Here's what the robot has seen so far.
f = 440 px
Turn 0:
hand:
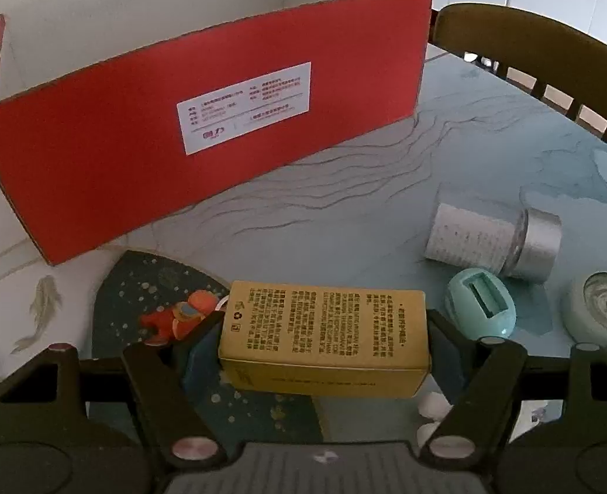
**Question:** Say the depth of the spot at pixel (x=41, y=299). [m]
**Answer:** around 0.218 m

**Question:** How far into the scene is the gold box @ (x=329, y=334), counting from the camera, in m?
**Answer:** around 0.138 m

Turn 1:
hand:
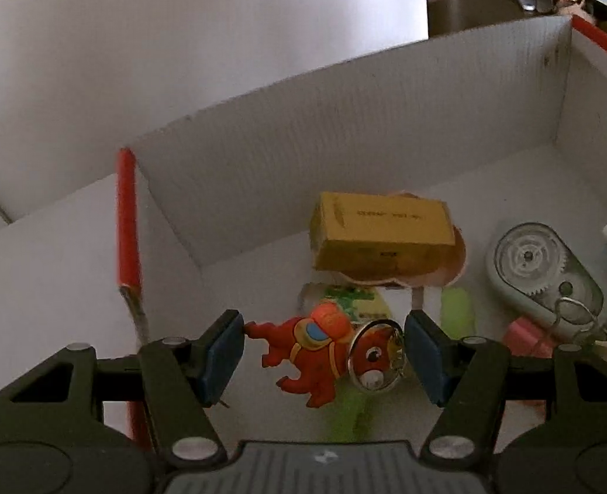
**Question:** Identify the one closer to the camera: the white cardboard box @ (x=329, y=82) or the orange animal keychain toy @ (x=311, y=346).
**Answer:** the orange animal keychain toy

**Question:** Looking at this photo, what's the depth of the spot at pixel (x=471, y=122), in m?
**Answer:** around 0.247 m

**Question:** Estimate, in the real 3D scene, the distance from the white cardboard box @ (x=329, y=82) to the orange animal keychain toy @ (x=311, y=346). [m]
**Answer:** around 0.128 m

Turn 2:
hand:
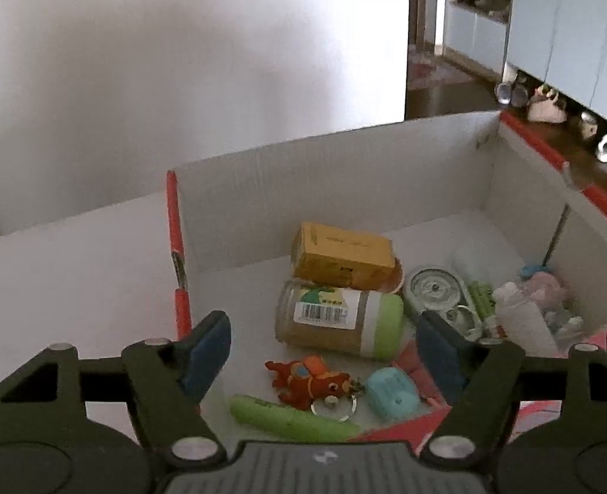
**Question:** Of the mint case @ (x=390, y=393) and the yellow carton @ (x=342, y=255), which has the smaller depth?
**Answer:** the mint case

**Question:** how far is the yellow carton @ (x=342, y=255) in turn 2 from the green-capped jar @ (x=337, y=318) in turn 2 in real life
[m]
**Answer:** around 0.050 m

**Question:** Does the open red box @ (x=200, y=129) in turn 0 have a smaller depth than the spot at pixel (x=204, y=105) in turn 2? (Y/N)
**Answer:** Y

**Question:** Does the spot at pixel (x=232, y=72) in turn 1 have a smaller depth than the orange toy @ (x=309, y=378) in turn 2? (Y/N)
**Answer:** N

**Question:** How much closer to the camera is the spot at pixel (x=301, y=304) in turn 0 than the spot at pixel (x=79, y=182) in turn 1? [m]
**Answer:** 0.882 m

